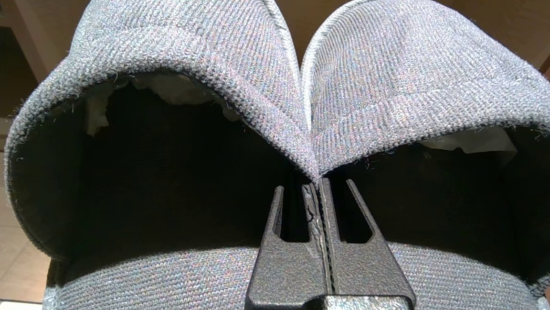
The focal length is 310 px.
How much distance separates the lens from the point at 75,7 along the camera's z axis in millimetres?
838

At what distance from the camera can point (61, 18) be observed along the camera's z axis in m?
0.796

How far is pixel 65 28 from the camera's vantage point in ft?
2.657

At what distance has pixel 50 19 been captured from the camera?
0.756 meters

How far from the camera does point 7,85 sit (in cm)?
109.1

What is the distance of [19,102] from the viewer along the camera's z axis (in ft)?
3.381

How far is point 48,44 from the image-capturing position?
0.761 m

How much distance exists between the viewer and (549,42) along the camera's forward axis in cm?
63.8
